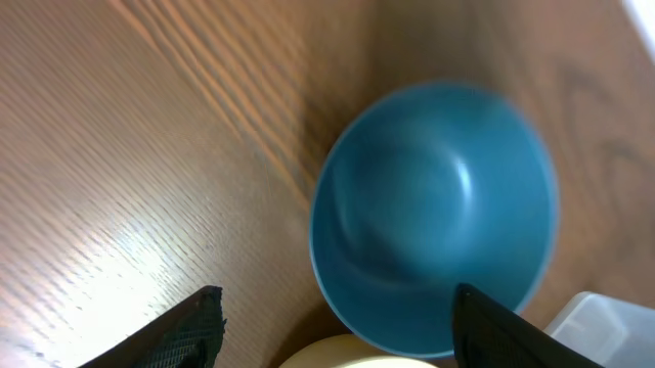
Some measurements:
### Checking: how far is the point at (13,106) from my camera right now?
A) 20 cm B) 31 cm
A

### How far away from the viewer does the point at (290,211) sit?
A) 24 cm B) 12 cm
A

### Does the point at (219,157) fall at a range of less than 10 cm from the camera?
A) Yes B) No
B

